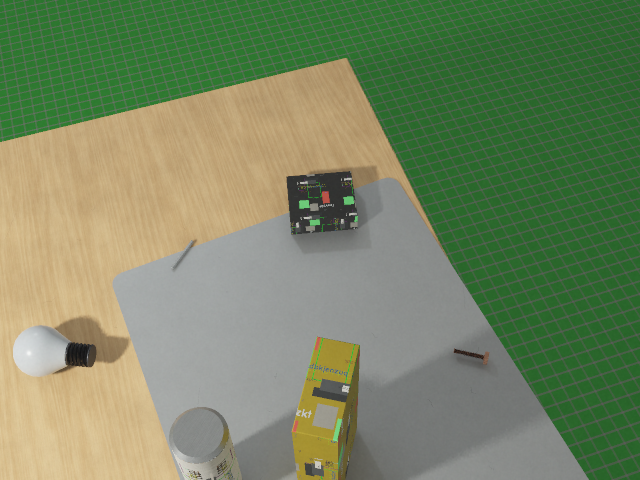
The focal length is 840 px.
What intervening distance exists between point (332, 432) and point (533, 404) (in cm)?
30.2

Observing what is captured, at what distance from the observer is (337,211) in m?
1.02

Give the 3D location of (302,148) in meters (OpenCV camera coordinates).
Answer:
(-0.023, -0.121, 1.114)

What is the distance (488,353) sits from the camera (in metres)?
0.92

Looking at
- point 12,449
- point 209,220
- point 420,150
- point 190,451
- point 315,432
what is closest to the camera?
point 315,432

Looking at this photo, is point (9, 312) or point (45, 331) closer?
point (45, 331)

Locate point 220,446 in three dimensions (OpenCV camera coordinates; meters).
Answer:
(-0.087, 0.181, 0.738)

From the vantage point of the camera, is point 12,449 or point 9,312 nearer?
point 12,449

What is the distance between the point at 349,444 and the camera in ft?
2.69

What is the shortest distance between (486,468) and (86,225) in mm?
558

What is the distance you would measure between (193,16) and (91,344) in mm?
1855

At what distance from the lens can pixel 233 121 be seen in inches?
45.05

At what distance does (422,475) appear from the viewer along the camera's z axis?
2.805 ft

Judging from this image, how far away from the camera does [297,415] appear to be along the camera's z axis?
2.286 ft

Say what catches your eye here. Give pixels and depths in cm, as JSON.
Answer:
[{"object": "box", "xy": [321, 202], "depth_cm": 102.4}]

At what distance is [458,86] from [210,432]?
5.957 ft

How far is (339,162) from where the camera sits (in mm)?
1099

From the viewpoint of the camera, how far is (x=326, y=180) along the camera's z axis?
1044 millimetres
